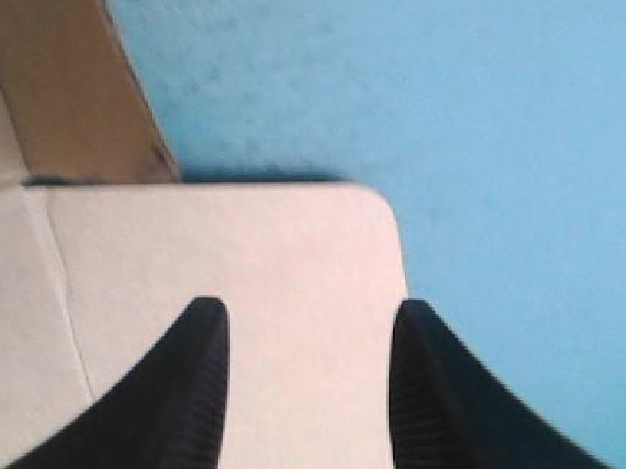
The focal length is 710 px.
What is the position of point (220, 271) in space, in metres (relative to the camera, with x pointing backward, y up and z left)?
(-0.212, -0.011, 0.028)

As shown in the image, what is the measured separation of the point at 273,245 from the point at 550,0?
0.125m

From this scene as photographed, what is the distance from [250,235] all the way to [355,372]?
65 millimetres

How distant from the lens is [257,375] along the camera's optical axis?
0.753 ft

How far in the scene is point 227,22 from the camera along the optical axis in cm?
19.2

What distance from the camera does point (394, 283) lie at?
0.792 ft

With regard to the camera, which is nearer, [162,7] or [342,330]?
[162,7]

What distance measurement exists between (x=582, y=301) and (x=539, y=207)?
0.048 meters

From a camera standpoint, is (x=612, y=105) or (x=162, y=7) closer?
(x=162, y=7)

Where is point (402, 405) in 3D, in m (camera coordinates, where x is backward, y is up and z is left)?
(-0.111, -0.026, -0.014)

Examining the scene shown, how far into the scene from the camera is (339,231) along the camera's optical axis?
22.6cm

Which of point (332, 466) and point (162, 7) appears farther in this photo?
point (332, 466)

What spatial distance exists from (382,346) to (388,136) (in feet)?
0.237

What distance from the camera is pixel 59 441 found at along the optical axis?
78mm

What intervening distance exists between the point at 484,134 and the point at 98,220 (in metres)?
0.129

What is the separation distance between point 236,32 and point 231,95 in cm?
1.8

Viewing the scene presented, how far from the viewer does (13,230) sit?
0.603 ft

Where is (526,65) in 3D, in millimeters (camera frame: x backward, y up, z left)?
(-239, 58, -73)

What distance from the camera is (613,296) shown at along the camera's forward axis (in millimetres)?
288

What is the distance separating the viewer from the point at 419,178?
23.4 centimetres

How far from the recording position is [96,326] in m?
0.201
